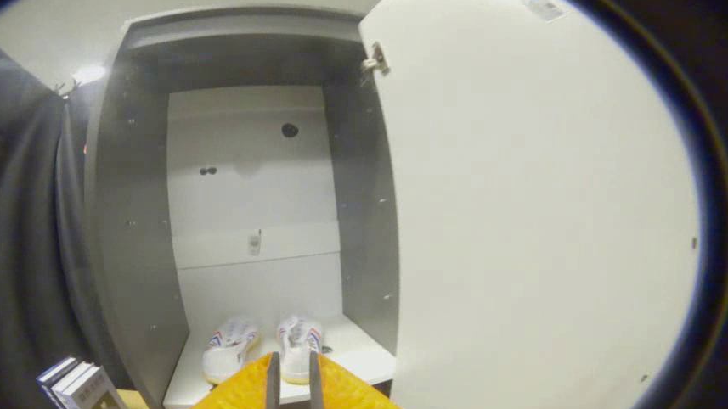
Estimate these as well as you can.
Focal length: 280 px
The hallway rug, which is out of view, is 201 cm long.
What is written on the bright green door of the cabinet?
The door is white, not green.
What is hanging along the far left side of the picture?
A dark curtain
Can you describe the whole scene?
A tall cabinet with grey side walls and a pale back panel stands with its white door swung open to the right. A pair of white sneakers sits at the bottom of it, with orange gripper fingers reaching in from below. Dark fabric hangs on the left, and some books or boxes are in the lower left corner.
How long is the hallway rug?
The hallway rug is 201 cm long.
Say the depth of the spot at (160, 406). Report lengths in centimeters. Just the number.
17.3
Between the shoe cabinet @ (136, 269) and the point @ (377, 59), which is nearer the lens?
shoe cabinet
